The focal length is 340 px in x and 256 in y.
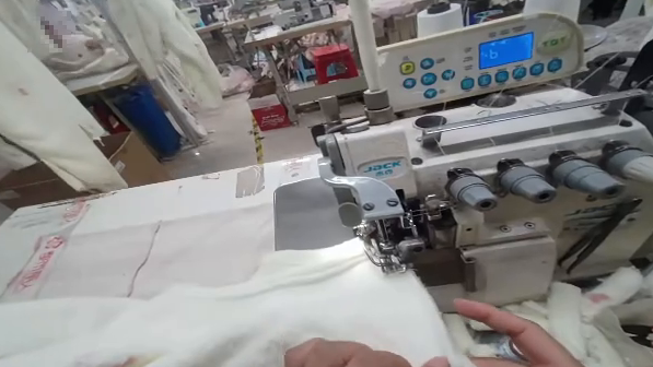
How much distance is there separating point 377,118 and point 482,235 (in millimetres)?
146

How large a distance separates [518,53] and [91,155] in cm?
77.5

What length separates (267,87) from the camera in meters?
2.542

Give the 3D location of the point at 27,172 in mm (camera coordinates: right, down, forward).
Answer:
(-1550, -74, 1664)

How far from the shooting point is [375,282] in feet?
0.853

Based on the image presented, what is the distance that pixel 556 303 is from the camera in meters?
0.309

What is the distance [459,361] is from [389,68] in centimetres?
26.2

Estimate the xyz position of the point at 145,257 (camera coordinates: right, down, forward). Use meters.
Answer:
(-0.274, 0.148, 0.499)

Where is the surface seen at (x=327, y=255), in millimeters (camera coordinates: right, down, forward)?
(0, 80, 288)

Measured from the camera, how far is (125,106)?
2.204 metres

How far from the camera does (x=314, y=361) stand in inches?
7.18

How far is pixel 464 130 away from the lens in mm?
248

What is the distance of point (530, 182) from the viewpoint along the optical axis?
0.219 meters

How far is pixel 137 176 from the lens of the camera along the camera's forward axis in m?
1.701

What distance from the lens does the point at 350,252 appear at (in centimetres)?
28.6
